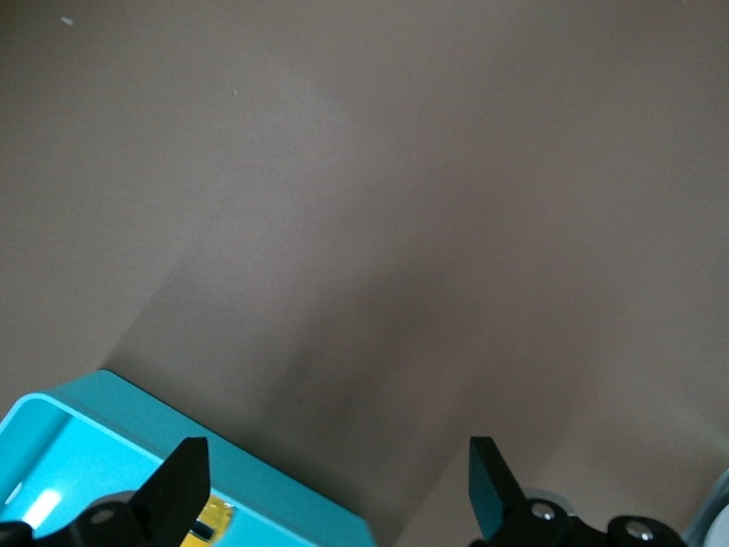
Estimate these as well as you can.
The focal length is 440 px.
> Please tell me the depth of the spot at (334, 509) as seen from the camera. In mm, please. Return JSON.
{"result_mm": 408}
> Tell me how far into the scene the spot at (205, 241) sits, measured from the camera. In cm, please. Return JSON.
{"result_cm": 39.4}
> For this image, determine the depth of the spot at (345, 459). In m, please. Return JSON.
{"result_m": 0.429}
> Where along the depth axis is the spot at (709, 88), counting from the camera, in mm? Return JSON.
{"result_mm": 466}
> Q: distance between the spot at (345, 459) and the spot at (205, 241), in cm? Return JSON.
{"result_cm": 24.6}
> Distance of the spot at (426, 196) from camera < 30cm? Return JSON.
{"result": false}
